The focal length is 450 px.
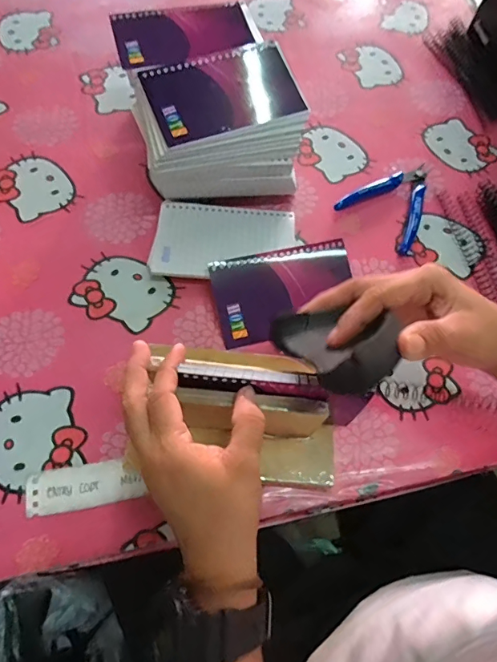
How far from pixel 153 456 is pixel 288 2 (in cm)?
64.1

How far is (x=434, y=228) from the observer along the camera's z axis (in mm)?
468

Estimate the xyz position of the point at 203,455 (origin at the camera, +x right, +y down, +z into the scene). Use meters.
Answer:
(-0.027, 0.074, 0.264)

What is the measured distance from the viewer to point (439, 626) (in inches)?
11.86

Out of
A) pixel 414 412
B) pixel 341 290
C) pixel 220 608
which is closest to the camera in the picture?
pixel 220 608

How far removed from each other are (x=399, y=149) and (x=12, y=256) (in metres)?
0.430

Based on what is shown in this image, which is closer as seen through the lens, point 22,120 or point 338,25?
point 22,120

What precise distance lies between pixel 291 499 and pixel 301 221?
27.0 cm

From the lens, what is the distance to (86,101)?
51.5 cm

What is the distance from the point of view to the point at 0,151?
0.475 m

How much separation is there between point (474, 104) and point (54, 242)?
518 millimetres

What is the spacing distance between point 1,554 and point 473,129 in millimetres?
633

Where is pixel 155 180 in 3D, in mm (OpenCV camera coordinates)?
(-91, -147, 439)

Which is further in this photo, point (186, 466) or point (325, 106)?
point (325, 106)

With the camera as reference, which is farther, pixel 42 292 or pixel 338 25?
pixel 338 25

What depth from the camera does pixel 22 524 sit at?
33.0 centimetres

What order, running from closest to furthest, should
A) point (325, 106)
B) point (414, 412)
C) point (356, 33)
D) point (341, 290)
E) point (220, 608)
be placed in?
point (220, 608) → point (341, 290) → point (414, 412) → point (325, 106) → point (356, 33)

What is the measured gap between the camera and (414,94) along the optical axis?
558mm

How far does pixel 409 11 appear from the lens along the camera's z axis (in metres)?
0.626

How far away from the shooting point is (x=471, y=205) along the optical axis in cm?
47.4

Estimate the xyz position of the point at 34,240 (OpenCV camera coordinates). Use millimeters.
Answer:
(-208, -88, 435)

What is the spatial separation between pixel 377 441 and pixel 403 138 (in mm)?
358

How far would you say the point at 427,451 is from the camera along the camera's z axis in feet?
1.223
